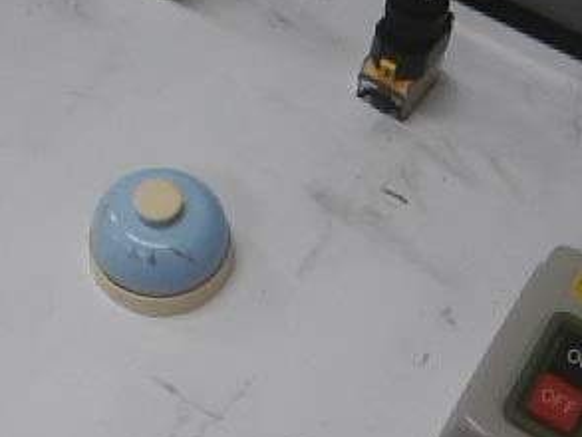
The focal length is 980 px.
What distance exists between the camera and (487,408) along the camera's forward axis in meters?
0.348

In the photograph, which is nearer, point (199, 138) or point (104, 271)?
point (104, 271)

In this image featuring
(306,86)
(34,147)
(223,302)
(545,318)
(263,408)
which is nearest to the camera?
(545,318)

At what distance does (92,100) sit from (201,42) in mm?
66

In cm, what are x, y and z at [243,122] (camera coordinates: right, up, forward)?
(-2.3, 4.6, 47.9)

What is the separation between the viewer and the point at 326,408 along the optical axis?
0.397 metres

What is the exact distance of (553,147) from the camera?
48.7 centimetres

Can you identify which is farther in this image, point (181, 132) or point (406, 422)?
point (181, 132)

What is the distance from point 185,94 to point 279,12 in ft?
0.243

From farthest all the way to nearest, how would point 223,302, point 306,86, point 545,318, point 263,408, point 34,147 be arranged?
point 306,86
point 34,147
point 223,302
point 263,408
point 545,318

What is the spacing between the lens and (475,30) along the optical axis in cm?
52.7

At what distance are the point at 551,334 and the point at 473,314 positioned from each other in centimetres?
6.7

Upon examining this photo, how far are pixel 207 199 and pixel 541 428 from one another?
16.3 centimetres

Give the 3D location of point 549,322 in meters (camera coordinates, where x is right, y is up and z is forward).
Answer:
(0.096, -0.039, 0.367)

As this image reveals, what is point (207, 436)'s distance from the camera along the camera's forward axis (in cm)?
38.5

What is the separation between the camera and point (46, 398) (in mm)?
387

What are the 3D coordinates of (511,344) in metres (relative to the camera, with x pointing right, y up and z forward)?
(0.082, -0.047, 0.364)

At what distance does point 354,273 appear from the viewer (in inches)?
17.16

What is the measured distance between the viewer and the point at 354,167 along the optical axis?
0.469 m

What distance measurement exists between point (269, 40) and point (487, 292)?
0.575 ft

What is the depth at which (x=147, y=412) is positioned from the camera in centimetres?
38.9

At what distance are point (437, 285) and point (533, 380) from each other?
0.091m

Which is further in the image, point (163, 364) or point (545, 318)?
point (163, 364)
